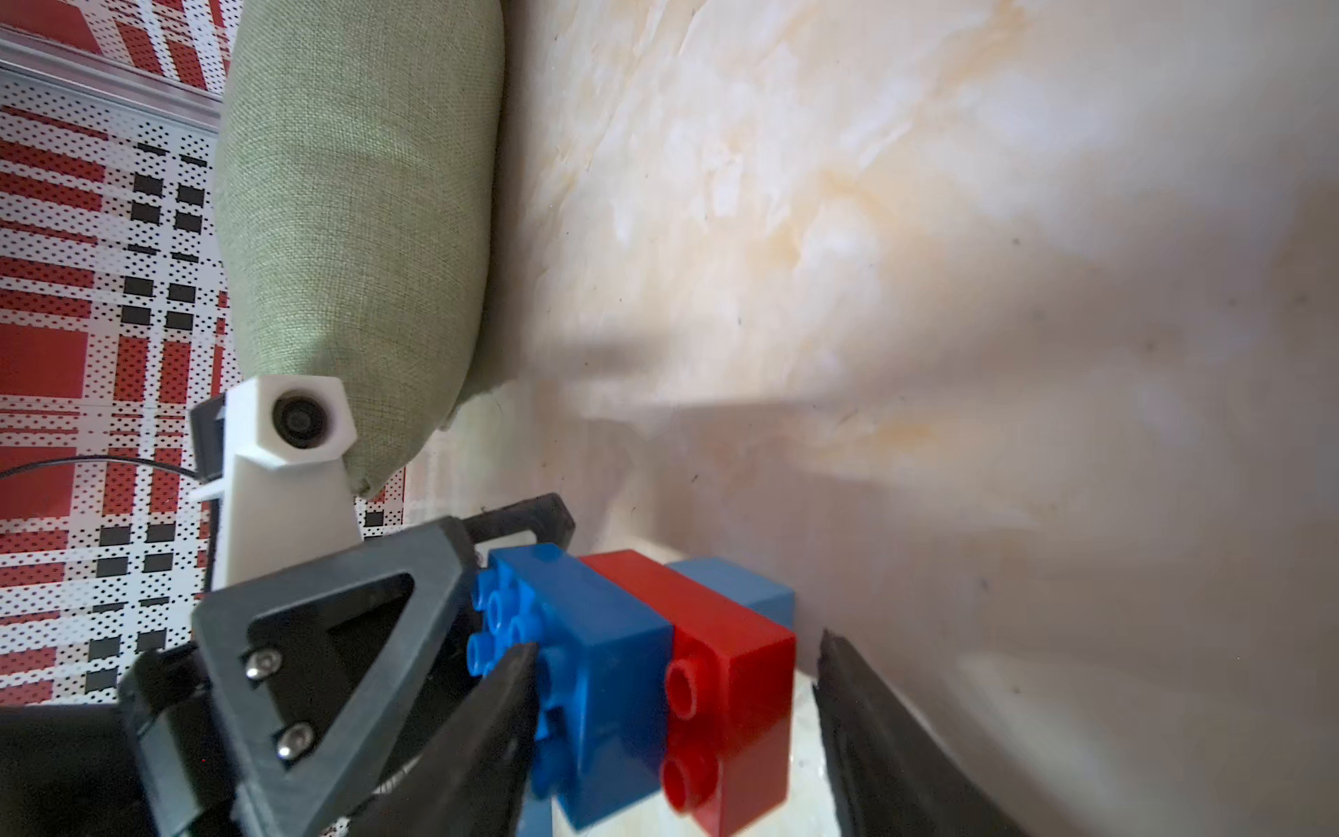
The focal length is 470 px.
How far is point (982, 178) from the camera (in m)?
0.093
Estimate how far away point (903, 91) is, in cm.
10.7
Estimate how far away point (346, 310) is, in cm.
22.0
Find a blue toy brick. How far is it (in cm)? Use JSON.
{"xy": [774, 600], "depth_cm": 12.0}
